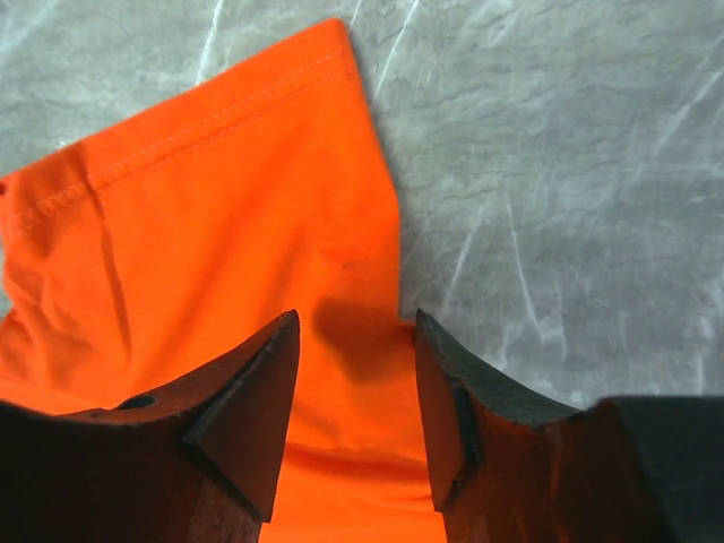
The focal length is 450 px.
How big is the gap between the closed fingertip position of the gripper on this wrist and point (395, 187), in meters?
0.052

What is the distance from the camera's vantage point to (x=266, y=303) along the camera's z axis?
0.565 ft

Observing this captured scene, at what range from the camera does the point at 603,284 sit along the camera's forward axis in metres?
0.165

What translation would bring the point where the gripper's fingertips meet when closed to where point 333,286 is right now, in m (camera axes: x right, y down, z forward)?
(-0.009, -0.012, 0.017)

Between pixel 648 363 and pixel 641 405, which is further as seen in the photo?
pixel 648 363

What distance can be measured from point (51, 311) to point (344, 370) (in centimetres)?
11.9

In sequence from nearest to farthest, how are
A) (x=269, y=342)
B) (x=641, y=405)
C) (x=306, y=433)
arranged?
(x=641, y=405) < (x=269, y=342) < (x=306, y=433)

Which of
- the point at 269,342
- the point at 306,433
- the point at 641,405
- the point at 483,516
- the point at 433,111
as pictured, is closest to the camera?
the point at 641,405

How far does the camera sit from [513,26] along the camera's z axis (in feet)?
0.484

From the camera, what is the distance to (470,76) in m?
0.152

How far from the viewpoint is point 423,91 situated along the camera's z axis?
0.505 feet

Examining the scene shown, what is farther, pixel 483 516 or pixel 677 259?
pixel 677 259

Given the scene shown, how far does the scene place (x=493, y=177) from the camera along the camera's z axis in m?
0.159

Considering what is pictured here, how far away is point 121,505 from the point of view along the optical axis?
0.052 metres

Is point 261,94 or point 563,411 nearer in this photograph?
point 563,411

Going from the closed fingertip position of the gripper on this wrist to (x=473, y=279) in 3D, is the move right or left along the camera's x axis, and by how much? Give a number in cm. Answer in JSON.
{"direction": "right", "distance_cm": 4.4}

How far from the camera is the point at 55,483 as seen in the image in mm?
41

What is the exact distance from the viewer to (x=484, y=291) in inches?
6.62

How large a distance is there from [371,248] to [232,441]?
0.095m

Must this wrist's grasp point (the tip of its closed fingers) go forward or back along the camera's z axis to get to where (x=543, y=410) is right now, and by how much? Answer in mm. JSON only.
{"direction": "back", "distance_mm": 78}

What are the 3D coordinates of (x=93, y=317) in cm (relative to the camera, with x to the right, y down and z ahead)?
(-11.1, 1.9, 17.6)

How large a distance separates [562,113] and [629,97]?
0.89 inches

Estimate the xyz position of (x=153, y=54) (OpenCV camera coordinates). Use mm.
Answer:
(-78, -77, 157)

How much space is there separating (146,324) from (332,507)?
0.357 feet

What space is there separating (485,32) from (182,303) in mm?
149

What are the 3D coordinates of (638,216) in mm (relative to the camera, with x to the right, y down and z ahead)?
(96, -19, 158)

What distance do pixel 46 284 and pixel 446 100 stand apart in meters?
0.168
